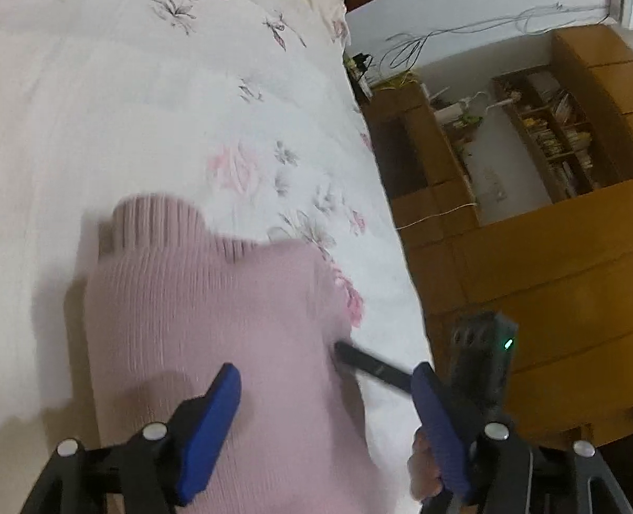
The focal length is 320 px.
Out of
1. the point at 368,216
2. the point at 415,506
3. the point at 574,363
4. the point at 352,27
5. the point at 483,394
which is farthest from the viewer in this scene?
the point at 352,27

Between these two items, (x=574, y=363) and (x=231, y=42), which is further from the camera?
(x=574, y=363)

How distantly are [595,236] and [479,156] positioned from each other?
119.7 cm

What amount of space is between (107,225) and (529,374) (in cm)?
164.9

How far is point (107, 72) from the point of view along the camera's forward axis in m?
0.18

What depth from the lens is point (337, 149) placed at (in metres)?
0.56

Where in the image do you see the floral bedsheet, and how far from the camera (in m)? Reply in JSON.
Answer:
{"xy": [90, 103], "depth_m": 0.167}

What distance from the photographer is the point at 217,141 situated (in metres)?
0.28

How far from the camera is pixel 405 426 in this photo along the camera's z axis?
405mm

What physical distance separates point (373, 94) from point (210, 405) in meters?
2.25

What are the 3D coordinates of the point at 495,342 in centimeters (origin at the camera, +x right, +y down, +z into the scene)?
(14.5, 6.6, 22.5)

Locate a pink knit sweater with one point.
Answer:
[221,344]

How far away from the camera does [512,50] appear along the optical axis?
1692 millimetres

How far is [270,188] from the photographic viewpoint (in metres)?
0.33

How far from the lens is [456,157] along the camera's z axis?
1688 millimetres

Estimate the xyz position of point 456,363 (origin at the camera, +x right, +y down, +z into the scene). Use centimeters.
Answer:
(13.0, 9.7, 26.6)

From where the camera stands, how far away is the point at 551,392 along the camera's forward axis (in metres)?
1.14

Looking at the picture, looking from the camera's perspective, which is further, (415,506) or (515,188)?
(515,188)

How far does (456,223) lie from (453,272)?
0.866 ft
